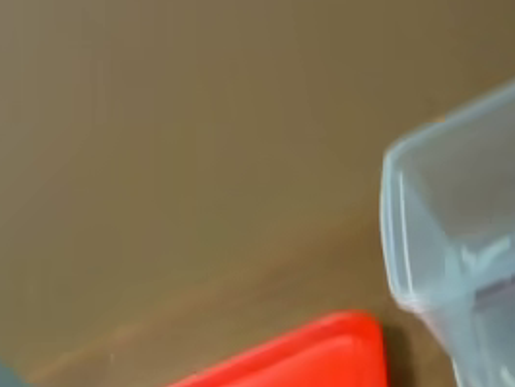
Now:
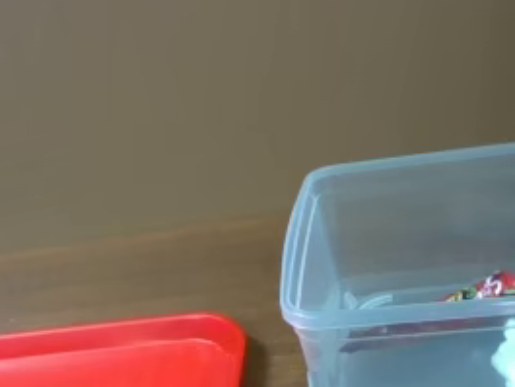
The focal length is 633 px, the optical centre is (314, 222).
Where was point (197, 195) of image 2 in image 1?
[298, 203]
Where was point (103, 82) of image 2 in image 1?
[180, 133]
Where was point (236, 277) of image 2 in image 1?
[356, 269]
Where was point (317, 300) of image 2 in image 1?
[433, 273]
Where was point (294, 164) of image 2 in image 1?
[377, 143]
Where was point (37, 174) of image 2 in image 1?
[154, 233]
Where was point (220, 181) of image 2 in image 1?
[314, 184]
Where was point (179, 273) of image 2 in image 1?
[305, 281]
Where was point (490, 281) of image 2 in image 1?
out of view
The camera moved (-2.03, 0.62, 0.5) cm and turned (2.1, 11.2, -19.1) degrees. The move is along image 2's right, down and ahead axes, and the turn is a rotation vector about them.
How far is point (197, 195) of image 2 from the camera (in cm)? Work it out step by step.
Same point in image 1: (298, 203)
Lens distortion: small
Without the rotation = (298, 203) rotated by (-2.1, -11.2, 19.1) degrees = (178, 201)
Parallax in x = 178 - 197 = -19 px
Pixels from centre = 178 - 314 = -136 px
Depth = (focal length × move right - pixels from centre × move ahead) / parallax = (633 × (-2.03) - (-136) × 0.5) / (-19) = (-1284.99 - (-68)) / (-19) = -1216.99 / (-19) = 64.1 cm
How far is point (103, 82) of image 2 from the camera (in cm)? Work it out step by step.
Same point in image 1: (180, 133)
Lens distortion: small
Without the rotation = (180, 133) rotated by (-2.1, -11.2, 19.1) degrees = (83, 90)
Parallax in x = 83 - 103 = -20 px
Pixels from centre = 83 - 314 = -231 px
Depth = (focal length × move right - pixels from centre × move ahead) / parallax = (633 × (-2.03) - (-231) × 0.5) / (-20) = (-1284.99 - (-115.5)) / (-20) = -1169.49 / (-20) = 58.5 cm
